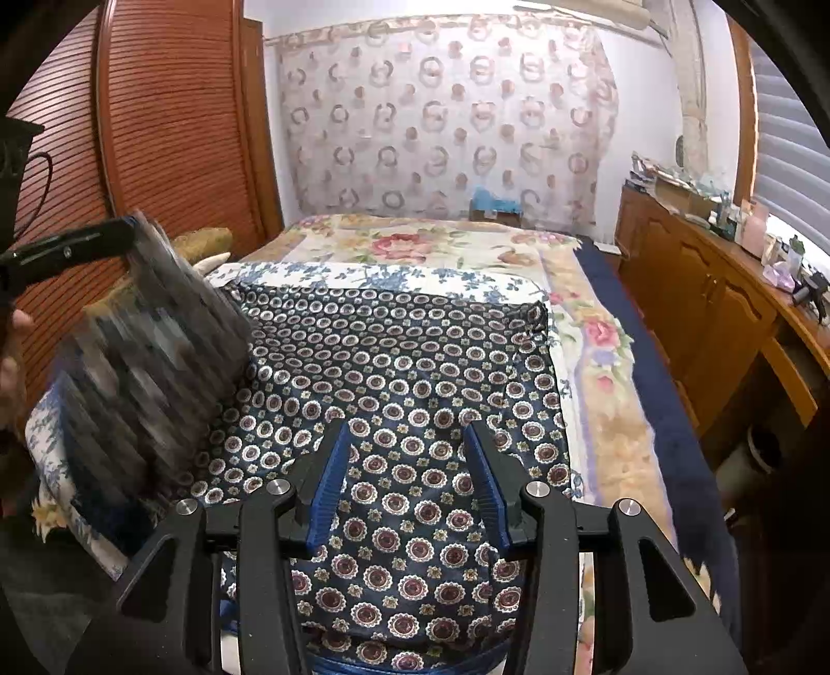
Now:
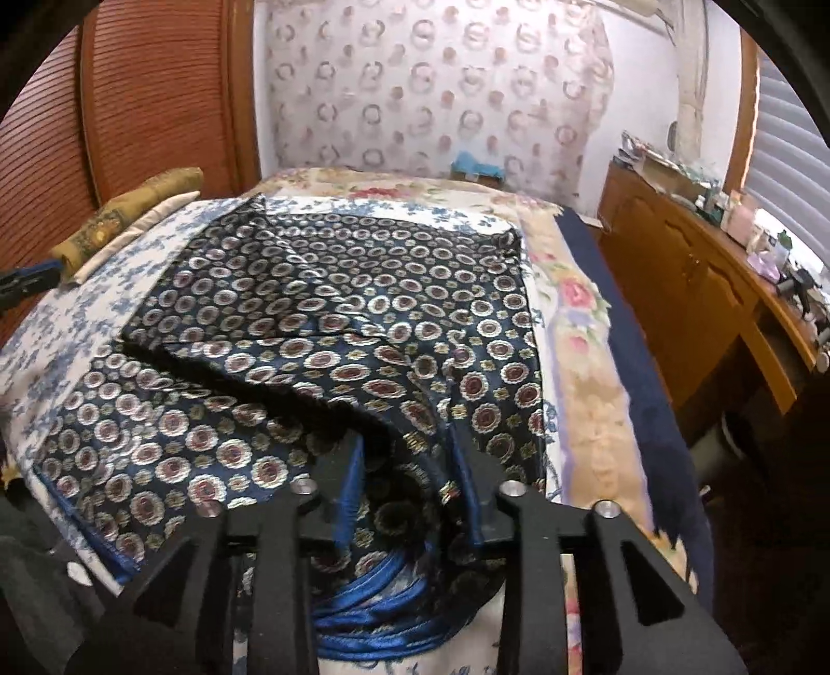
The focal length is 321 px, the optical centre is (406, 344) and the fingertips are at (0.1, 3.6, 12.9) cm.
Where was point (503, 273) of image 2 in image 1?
[533, 353]
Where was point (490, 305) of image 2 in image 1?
[522, 386]
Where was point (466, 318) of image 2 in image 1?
[501, 400]
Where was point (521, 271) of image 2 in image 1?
[548, 347]
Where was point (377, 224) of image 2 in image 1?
[413, 301]
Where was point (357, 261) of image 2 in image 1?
[396, 341]
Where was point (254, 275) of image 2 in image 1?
[295, 356]
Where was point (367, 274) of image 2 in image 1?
[408, 356]
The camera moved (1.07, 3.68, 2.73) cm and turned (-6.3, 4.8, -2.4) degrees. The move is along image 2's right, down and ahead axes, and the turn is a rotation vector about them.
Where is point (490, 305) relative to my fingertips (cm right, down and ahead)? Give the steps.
Same point in image 1: (522, 386)
Lens distortion: too large to triangulate
Depth by eye ~ 21.2 cm
Right of the camera ~ 5.7 cm
Down from the camera ~ -2.6 cm
From the fingertips = (right, down, depth) - fingertips = (5.7, -2.6, 21.2) - (0.1, 3.6, 12.9) = (5.6, -6.2, 8.3) cm
Between the fingers? no
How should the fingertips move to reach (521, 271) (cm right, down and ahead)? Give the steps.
Same point in image 1: (548, 347)
Lens distortion: too large to triangulate
Depth by eye ~ 23.4 cm
Right of the camera ~ 8.9 cm
Down from the camera ~ -5.7 cm
From the fingertips = (right, down, depth) - fingertips = (8.9, -5.7, 23.4) - (0.1, 3.6, 12.9) = (8.8, -9.3, 10.5) cm
Between the fingers? no
